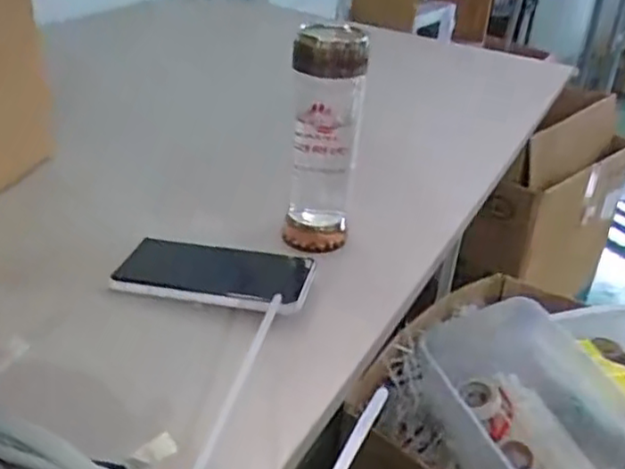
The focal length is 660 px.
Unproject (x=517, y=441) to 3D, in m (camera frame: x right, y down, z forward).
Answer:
(0.263, 0.266, 0.845)

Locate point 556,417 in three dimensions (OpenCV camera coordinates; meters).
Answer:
(0.331, 0.249, 0.895)

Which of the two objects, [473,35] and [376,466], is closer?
[376,466]

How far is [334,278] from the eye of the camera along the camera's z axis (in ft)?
2.016

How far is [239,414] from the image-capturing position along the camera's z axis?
436mm

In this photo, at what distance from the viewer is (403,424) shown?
3.045ft

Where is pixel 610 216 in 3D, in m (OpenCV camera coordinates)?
(0.816, -0.050, 1.809)

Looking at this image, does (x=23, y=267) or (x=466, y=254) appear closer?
(x=23, y=267)

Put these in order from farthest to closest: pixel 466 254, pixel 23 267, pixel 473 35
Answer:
1. pixel 473 35
2. pixel 466 254
3. pixel 23 267

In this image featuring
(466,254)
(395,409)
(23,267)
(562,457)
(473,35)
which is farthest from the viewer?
(473,35)

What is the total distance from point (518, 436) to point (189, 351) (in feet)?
1.751

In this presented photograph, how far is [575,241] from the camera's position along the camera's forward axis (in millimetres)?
1754

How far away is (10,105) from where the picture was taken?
64.3 centimetres

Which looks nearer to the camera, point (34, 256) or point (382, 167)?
point (34, 256)

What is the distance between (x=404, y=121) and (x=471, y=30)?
1.424m

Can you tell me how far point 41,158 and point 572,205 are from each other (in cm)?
136.0

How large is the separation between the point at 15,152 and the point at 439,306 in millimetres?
714

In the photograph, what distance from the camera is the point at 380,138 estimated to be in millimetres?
1633

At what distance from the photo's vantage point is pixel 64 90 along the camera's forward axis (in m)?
0.684

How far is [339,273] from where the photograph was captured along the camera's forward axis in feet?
2.049

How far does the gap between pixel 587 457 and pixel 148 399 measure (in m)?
0.634

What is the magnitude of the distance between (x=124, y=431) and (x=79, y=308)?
0.413 ft

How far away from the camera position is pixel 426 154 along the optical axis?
1671 millimetres
